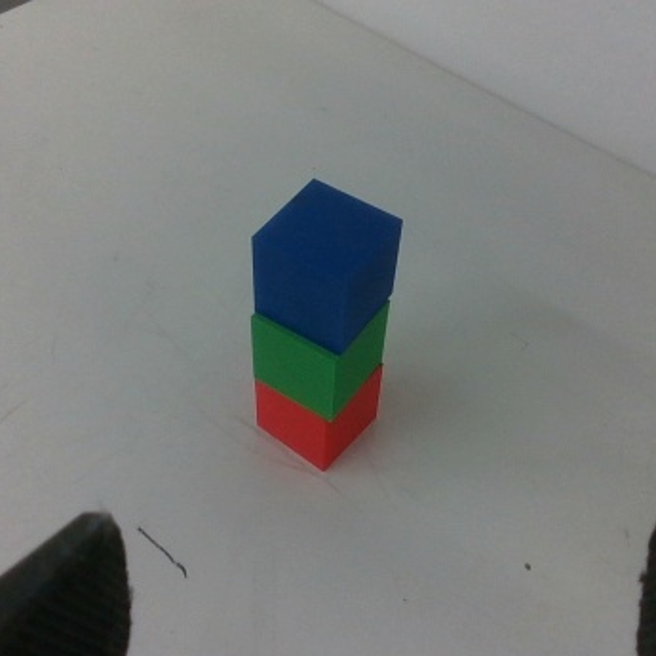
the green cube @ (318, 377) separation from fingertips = 30.2 cm
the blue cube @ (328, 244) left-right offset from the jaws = left by 1.3 cm
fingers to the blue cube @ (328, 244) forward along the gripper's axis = 27.2 cm
